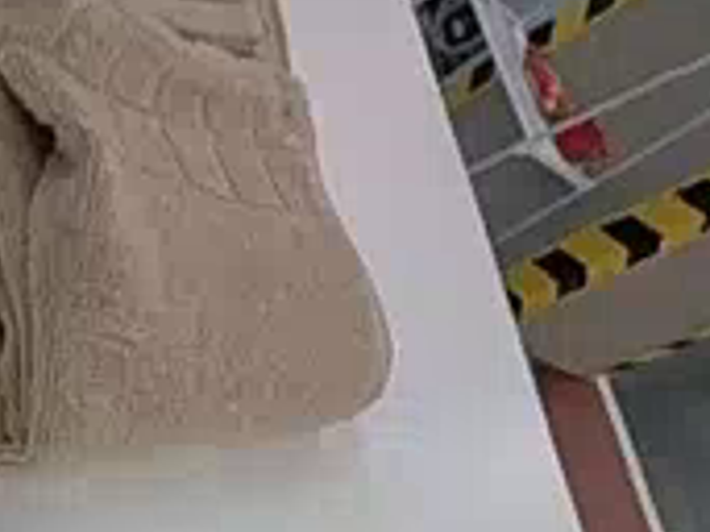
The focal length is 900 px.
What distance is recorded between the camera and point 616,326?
2.659 m

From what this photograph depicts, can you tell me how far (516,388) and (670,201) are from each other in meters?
1.778

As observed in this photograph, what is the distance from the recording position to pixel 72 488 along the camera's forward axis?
0.910ft

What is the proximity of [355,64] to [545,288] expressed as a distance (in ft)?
6.088

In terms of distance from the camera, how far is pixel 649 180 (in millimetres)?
2218

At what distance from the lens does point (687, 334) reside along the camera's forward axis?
281.7cm

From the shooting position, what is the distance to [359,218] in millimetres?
490

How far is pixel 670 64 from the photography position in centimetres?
227.8

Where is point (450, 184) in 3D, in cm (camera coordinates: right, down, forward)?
(6.1, -5.4, 60.3)

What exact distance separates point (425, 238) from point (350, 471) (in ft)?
0.615

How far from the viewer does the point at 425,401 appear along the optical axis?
459 mm

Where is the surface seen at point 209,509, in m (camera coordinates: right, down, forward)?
(-0.051, 0.083, 0.315)

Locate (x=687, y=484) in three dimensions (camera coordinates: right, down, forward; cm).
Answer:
(114.7, 75.2, 341.4)

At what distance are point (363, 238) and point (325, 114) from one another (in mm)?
82

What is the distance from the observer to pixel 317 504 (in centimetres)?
35.9

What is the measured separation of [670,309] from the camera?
262.2 centimetres

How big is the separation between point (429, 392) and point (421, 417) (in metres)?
0.021

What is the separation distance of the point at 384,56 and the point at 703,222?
67.83 inches
